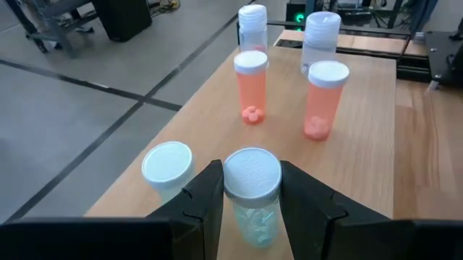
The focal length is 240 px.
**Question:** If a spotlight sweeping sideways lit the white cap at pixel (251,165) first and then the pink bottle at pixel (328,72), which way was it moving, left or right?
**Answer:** right

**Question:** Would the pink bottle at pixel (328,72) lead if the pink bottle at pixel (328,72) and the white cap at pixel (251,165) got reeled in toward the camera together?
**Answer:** no

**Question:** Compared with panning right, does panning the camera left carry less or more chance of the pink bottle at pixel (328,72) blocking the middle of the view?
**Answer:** less

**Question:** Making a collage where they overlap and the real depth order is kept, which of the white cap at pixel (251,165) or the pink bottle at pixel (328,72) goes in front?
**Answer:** the white cap

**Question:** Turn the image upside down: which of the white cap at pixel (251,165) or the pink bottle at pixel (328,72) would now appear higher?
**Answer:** the white cap

